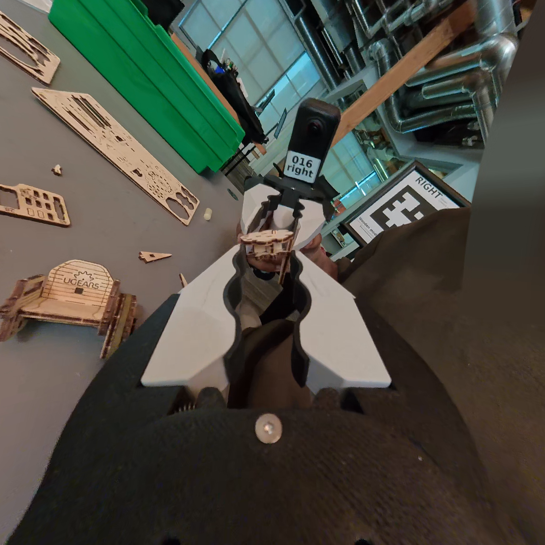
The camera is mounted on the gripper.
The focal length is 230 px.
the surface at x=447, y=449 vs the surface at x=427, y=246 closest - the surface at x=447, y=449
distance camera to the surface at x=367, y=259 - 366 millimetres
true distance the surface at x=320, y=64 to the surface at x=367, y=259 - 6244 millimetres
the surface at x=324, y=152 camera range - 253 millimetres
